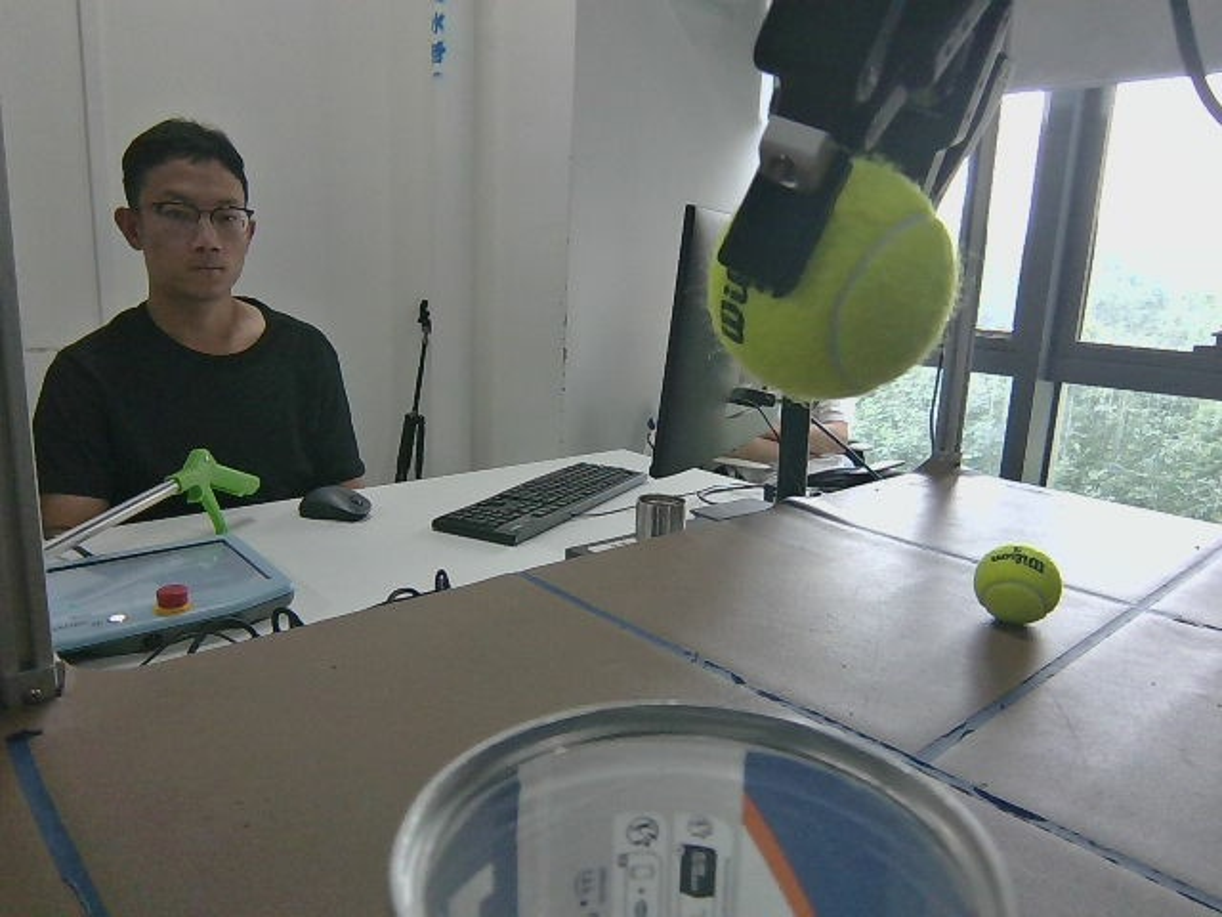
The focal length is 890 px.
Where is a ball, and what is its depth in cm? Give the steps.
Position in the image: (1016, 581)
Opposite edges: (1017, 545), (1017, 623)
Size in pixels = 623 - 545 = 78 px
Physical size ≈ 6.5 cm
Depth = focal length × physical size / size in pixels = 890 × 6.5 / 78 = 74.2 cm
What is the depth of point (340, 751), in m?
0.514
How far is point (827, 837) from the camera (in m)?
0.454
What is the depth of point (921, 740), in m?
0.554
